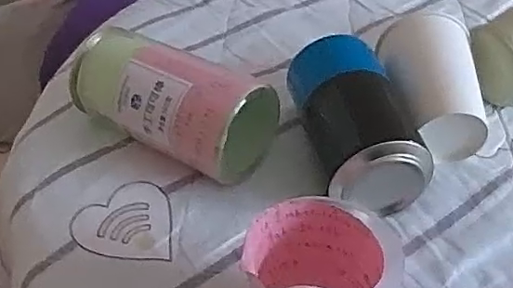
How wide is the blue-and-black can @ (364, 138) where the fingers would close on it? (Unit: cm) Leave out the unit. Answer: 5.9
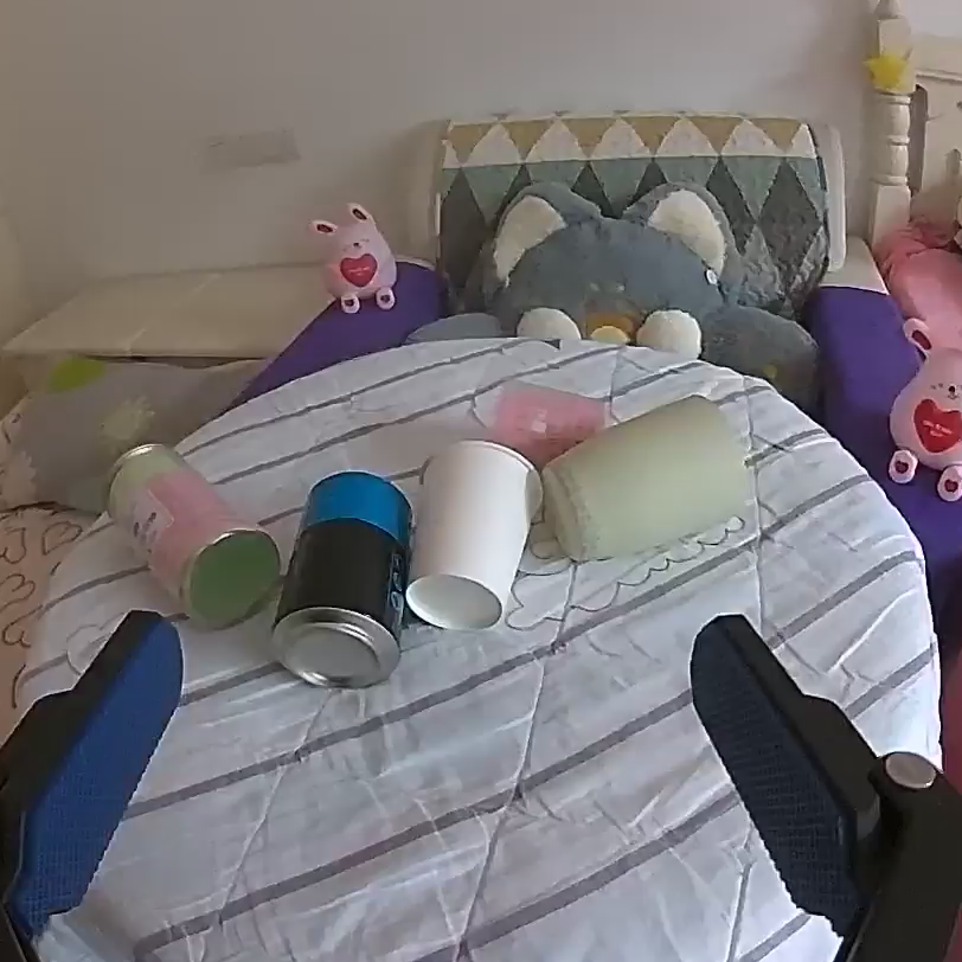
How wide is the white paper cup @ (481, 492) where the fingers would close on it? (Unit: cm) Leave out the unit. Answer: 5.9
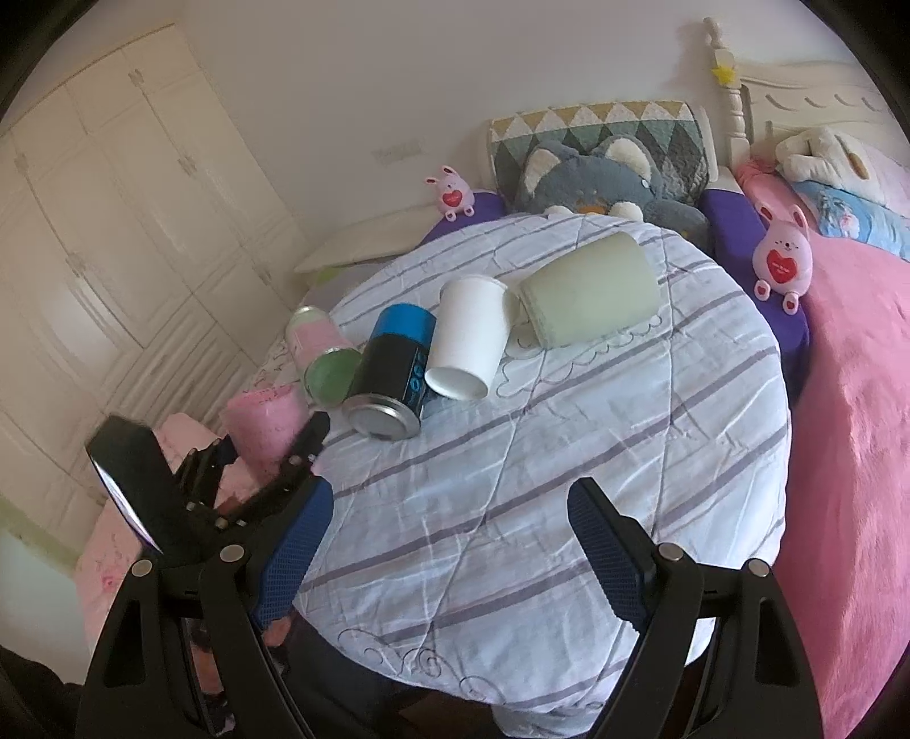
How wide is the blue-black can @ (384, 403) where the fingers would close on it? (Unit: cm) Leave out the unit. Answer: 5.3
